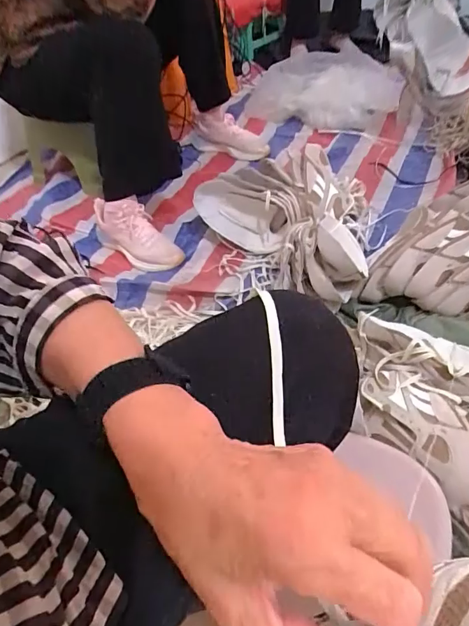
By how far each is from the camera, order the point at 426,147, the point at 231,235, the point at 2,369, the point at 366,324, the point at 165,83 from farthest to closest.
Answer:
the point at 165,83
the point at 426,147
the point at 231,235
the point at 366,324
the point at 2,369

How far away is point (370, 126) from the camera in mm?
1387

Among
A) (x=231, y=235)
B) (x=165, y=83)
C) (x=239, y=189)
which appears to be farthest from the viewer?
(x=165, y=83)

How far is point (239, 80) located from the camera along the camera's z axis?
2029mm

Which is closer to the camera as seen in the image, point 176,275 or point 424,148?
point 176,275

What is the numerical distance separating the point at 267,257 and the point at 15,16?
85.3cm

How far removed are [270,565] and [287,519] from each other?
0.017 m

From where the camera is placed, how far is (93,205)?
1167mm

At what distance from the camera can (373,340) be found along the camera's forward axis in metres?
0.711

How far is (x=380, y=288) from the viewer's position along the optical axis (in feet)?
2.791

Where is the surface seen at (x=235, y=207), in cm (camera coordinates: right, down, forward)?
(0.2, -25.9, 104.7)

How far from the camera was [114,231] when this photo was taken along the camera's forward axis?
3.656ft

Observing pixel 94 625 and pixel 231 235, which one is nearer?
pixel 94 625

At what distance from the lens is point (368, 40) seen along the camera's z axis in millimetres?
1538

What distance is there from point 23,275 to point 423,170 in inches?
49.33

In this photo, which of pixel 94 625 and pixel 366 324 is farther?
pixel 366 324

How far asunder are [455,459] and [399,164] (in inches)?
38.85

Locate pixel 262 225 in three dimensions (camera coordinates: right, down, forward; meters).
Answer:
(0.071, -0.221, 1.074)

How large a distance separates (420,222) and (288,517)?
0.806m

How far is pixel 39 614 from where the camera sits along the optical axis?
0.232 m

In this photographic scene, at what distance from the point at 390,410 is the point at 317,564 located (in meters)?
0.514

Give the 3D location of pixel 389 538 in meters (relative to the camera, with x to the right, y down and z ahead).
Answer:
(0.060, 0.087, 0.165)

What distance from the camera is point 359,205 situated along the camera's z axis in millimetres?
991
